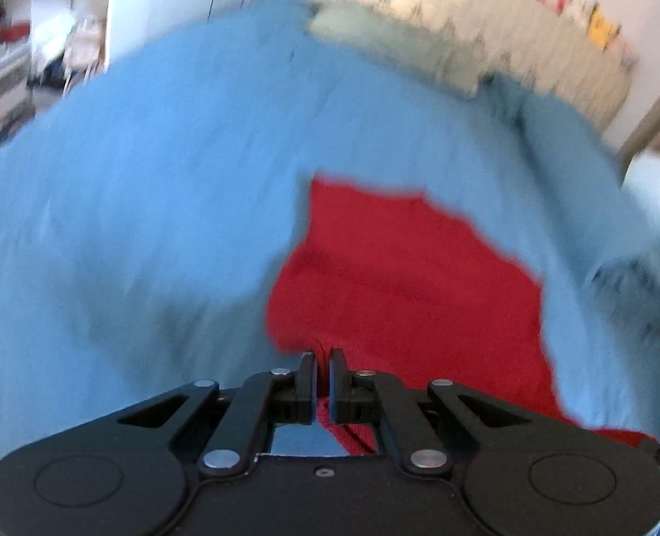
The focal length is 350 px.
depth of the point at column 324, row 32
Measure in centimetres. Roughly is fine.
Approximately 101 centimetres
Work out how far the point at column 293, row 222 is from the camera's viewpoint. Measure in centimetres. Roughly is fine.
Approximately 48 centimetres
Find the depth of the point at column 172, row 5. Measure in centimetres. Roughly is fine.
Approximately 85 centimetres
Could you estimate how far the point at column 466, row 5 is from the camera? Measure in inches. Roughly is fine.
Approximately 44 inches
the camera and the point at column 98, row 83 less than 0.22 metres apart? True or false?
False
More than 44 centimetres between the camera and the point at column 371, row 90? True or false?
True
